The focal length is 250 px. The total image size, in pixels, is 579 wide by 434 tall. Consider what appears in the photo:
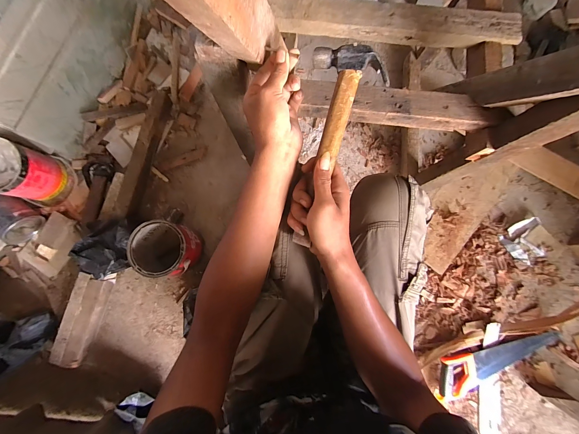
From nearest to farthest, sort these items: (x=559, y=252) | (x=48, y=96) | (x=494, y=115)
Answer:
1. (x=494, y=115)
2. (x=48, y=96)
3. (x=559, y=252)

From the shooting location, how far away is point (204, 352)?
280mm

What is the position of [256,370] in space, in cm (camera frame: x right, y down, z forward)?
(-5.1, 23.7, 38.4)

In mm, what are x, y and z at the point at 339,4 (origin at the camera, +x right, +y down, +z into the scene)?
(108, -455, 532)

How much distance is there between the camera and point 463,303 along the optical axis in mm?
789

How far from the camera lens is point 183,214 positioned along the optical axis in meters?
0.816

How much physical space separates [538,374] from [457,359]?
0.287m

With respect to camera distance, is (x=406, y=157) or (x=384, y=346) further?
(x=406, y=157)

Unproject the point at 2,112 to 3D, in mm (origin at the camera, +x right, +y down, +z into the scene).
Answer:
(-787, -287, 683)

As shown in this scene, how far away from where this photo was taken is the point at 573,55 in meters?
0.321

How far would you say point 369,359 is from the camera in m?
0.360

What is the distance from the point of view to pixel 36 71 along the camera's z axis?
2.353 ft

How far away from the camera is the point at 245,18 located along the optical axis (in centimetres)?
22.9

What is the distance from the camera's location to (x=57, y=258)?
2.575 feet

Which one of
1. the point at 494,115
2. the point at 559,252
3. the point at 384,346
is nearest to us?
the point at 384,346

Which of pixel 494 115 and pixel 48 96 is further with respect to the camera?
pixel 48 96

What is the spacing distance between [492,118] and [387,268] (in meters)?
0.369

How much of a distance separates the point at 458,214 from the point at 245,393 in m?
0.789

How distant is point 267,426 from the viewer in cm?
34.2

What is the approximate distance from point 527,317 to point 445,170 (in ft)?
1.974

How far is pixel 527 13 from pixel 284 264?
4.330ft

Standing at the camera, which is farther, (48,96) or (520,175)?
(520,175)

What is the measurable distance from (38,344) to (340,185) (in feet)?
3.114
